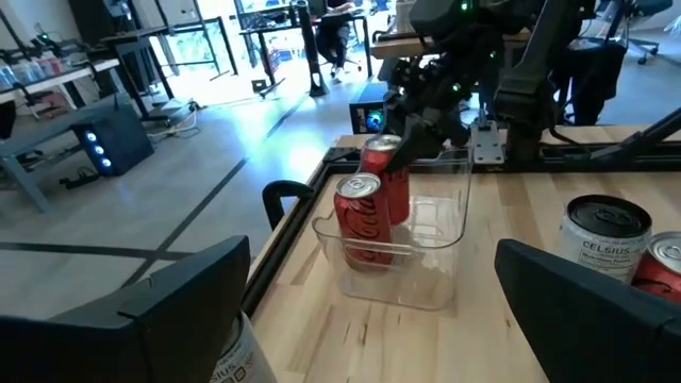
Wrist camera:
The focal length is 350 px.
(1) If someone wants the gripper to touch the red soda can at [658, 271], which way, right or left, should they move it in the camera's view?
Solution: right
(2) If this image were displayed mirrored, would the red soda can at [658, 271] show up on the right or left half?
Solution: left
